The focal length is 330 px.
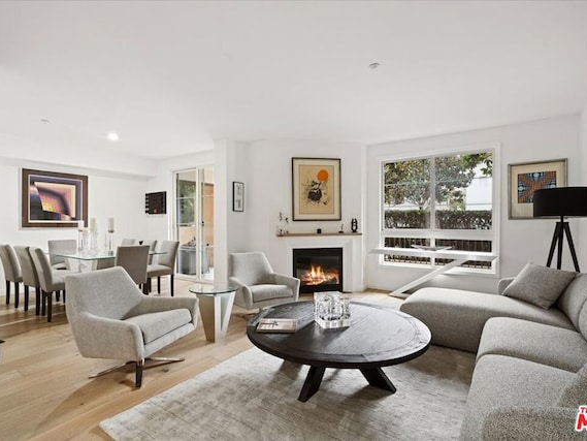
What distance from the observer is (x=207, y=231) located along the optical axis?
6.43 meters

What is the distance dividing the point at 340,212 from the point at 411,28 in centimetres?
344

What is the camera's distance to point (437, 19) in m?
2.17

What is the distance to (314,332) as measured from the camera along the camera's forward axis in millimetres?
2282

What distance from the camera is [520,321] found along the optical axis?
2.51 meters

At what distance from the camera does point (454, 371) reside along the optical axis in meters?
2.59

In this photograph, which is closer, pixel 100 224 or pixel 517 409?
pixel 517 409

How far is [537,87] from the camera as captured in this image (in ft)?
10.7

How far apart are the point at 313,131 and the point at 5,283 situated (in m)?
5.19

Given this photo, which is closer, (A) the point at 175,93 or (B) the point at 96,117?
(A) the point at 175,93

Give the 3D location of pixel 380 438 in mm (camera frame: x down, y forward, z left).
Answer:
(1197, 1793, -476)

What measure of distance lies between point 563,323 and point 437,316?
0.92 meters

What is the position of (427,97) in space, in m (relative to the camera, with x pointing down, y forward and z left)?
(-1.32, 3.52, -1.45)

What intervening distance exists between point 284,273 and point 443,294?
100 inches

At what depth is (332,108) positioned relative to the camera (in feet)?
12.8

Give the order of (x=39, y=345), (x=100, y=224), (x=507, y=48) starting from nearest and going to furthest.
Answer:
(x=507, y=48)
(x=39, y=345)
(x=100, y=224)

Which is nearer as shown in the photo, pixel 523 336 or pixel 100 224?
pixel 523 336

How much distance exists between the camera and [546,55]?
264 centimetres

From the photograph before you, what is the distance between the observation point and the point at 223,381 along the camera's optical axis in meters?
2.43

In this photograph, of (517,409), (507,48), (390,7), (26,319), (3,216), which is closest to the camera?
(517,409)

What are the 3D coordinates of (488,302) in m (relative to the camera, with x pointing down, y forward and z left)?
(0.75, 3.01, -1.80)

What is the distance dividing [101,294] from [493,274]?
4.78 m

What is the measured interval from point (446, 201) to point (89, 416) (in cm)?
499
